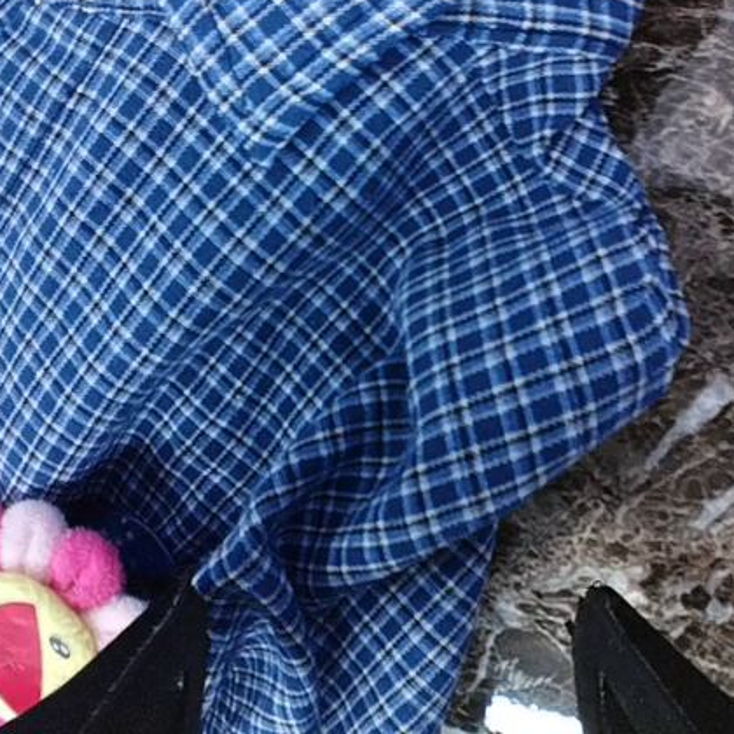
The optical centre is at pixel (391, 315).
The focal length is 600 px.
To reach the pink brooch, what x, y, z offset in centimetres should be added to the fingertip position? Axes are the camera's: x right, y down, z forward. -7.8, 0.8, 0.5
